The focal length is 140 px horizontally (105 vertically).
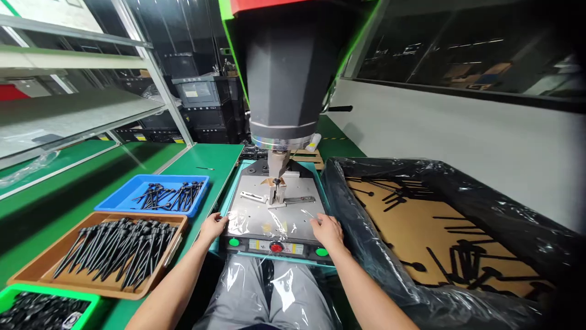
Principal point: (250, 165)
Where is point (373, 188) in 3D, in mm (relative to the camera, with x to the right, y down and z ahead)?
(597, 151, 693)

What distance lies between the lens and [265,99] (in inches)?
9.16

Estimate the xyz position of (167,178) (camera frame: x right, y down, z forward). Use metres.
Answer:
(-0.415, 0.092, 0.723)

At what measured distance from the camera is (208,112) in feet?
4.502

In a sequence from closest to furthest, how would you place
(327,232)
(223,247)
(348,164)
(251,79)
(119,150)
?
1. (251,79)
2. (327,232)
3. (223,247)
4. (348,164)
5. (119,150)

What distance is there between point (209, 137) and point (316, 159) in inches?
56.94

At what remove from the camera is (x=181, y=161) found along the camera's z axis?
1241 mm

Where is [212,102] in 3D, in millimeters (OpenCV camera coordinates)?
(-346, -767, 1314)

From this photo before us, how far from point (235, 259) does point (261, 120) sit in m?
0.610

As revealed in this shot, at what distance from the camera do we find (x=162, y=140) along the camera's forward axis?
5.522 ft

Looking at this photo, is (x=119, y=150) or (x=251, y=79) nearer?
(x=251, y=79)

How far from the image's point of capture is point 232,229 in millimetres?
506

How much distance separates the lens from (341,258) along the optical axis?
0.352m

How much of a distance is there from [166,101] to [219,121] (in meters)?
0.626

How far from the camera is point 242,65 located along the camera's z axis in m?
0.229

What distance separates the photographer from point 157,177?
724 mm

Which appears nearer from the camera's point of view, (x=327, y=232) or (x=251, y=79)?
(x=251, y=79)

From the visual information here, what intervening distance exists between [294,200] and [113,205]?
736 mm

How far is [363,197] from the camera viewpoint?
0.656 m

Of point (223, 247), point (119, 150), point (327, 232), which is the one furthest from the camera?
point (119, 150)

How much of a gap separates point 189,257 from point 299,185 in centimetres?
53.1

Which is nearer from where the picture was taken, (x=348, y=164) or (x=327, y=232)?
(x=327, y=232)

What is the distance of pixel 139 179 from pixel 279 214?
71.2 centimetres
